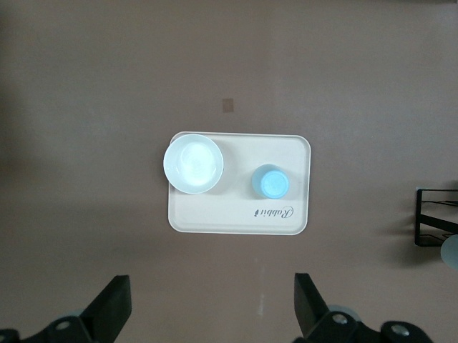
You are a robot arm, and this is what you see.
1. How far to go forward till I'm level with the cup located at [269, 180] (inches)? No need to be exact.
14
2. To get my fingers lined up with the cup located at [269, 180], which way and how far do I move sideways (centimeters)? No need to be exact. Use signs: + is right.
8
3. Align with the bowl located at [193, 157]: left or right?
left
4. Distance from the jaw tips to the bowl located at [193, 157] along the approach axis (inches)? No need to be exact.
17
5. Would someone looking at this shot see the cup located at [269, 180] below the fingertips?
no
